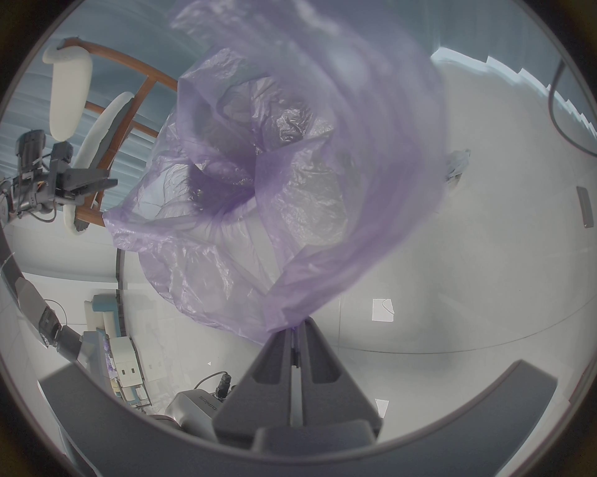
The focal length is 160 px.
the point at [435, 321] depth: 0.210 metres.
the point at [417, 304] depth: 0.231 metres.
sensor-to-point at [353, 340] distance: 0.278 metres.
